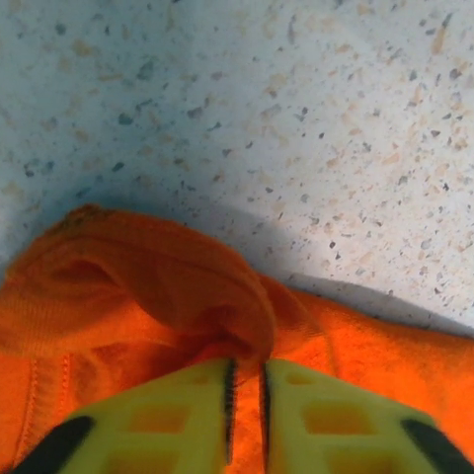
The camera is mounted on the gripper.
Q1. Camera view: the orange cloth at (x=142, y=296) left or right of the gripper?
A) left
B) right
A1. A)

